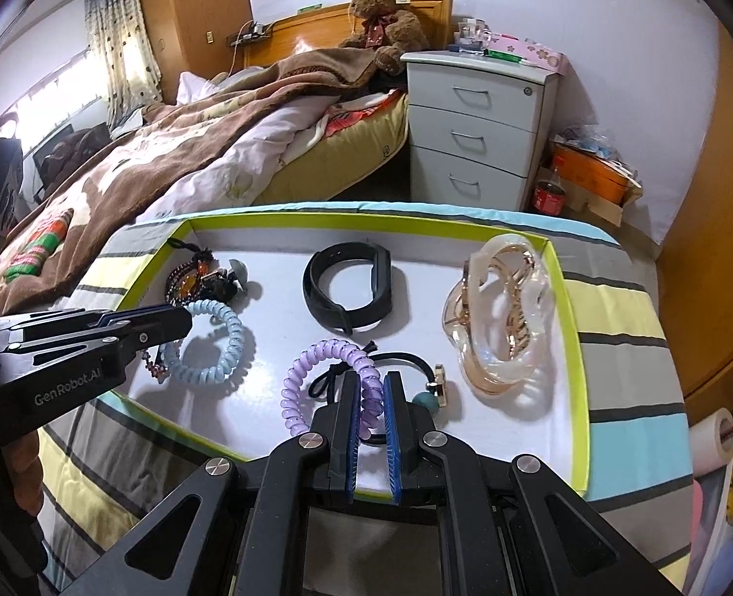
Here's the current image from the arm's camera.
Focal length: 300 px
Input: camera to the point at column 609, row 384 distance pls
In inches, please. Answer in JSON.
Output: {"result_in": 5.0}
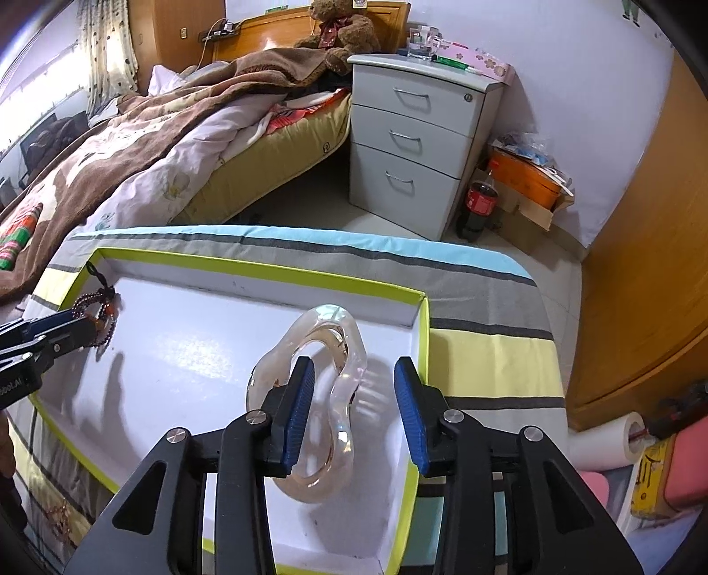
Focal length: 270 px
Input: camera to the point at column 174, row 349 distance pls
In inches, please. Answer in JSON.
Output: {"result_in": 5.8}
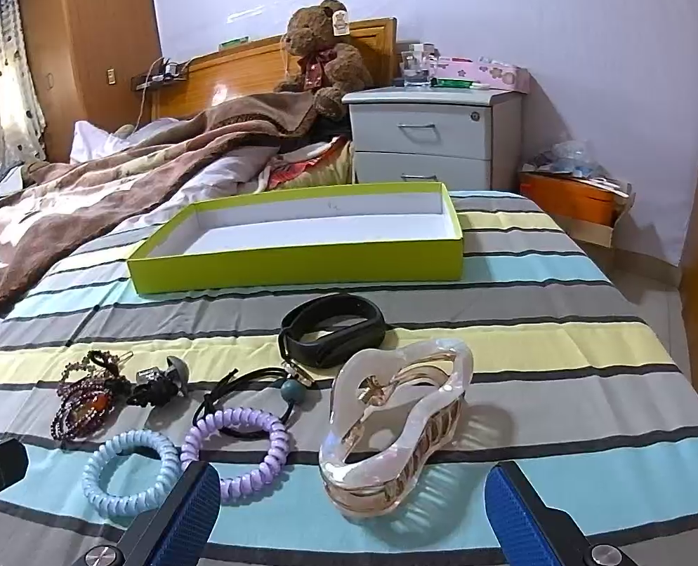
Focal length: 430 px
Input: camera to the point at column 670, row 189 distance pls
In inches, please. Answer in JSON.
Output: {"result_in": 42.8}
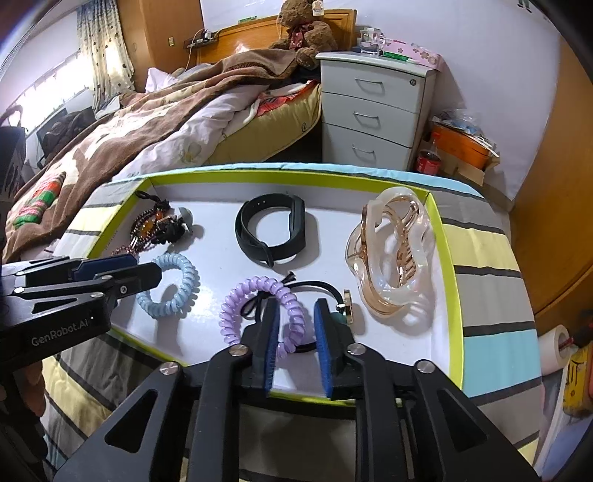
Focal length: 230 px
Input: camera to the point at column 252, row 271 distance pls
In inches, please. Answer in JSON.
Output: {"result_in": 6.1}
